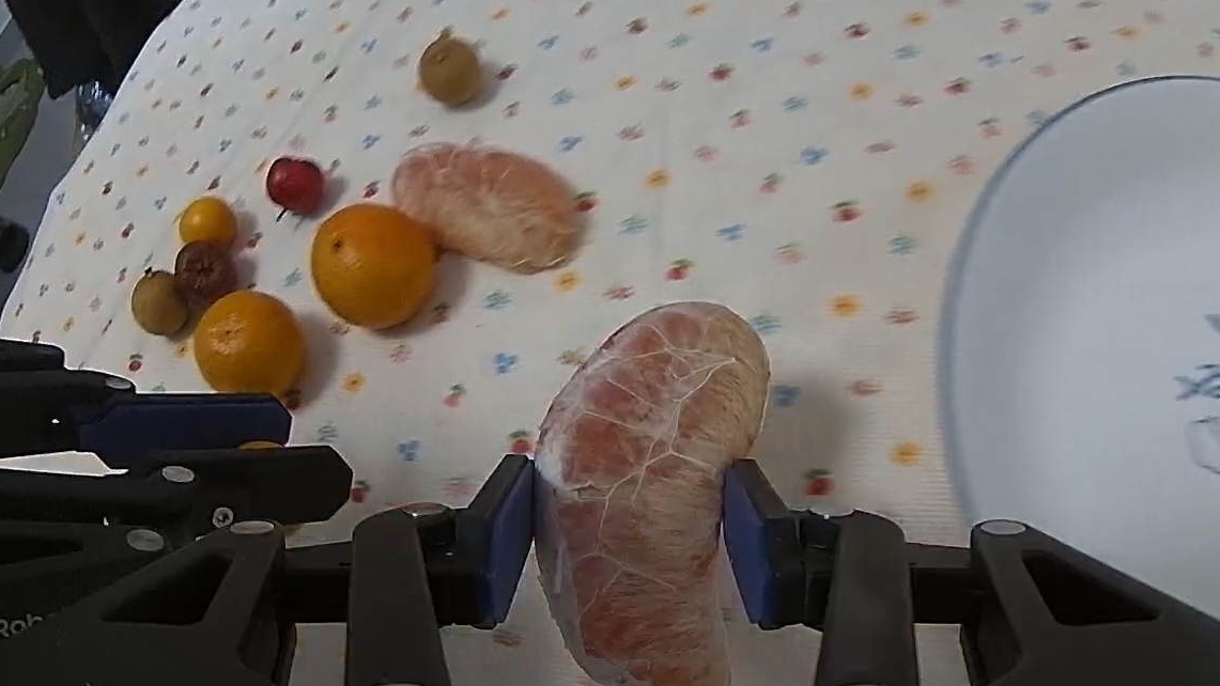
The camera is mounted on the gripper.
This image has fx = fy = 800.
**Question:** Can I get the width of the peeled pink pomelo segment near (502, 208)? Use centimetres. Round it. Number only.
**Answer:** 4

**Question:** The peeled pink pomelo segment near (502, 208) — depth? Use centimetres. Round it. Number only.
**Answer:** 26

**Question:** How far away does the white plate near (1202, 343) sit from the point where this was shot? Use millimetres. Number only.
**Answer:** 199

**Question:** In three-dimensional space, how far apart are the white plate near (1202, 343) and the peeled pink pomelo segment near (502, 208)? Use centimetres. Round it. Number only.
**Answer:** 23

